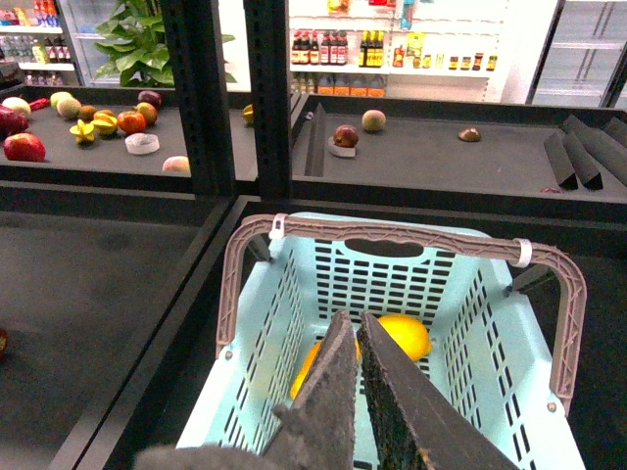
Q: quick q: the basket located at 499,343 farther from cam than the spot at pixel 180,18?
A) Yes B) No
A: B
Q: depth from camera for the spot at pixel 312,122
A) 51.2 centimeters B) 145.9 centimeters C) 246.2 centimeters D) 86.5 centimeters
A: B
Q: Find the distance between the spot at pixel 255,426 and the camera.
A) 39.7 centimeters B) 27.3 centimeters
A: A
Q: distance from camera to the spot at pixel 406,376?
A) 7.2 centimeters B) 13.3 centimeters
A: A
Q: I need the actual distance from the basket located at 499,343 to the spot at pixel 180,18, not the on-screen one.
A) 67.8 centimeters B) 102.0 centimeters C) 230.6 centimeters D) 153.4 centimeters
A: A
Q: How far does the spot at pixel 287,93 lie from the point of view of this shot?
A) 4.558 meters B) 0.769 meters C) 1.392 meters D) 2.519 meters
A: B
